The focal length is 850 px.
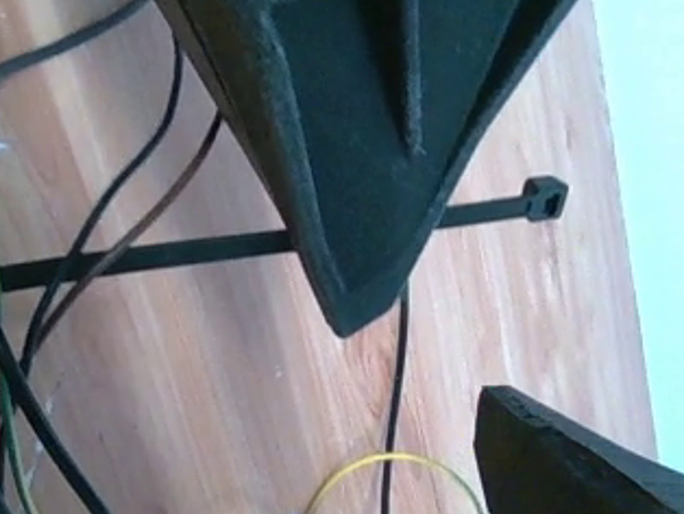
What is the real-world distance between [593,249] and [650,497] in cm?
42.8

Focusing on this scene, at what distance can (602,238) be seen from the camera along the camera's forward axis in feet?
1.72

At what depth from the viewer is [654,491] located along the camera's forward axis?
0.329ft

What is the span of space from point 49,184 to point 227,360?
0.07 m

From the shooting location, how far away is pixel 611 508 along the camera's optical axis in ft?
0.34

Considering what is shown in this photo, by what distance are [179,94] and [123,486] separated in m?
0.09

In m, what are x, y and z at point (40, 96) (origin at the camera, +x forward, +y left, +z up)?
(0.168, 0.061, 0.033)

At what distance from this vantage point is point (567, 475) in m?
0.12

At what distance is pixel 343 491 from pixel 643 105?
1.293 feet

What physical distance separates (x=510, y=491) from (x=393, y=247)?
1.81 inches

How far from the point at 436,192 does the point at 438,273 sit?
7.01 inches

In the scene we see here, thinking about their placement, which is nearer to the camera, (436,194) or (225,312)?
(436,194)

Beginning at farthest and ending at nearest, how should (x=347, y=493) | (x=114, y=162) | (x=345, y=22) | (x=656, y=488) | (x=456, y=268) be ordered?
(x=456, y=268) > (x=347, y=493) > (x=114, y=162) > (x=345, y=22) > (x=656, y=488)

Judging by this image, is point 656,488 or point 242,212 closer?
point 656,488

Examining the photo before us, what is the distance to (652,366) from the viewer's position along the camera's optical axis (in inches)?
24.92

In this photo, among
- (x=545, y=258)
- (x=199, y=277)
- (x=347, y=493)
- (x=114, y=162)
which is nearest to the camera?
(x=114, y=162)

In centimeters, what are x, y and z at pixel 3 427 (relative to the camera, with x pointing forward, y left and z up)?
(15.4, 6.5, -3.3)

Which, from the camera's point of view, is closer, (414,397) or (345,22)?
(345,22)

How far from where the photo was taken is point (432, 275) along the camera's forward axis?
0.32 metres

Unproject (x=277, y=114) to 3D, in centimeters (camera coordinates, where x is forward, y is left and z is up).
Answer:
(11.5, 0.9, 1.9)

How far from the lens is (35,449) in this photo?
161mm

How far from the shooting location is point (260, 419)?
8.91 inches

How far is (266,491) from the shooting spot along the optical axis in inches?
8.92
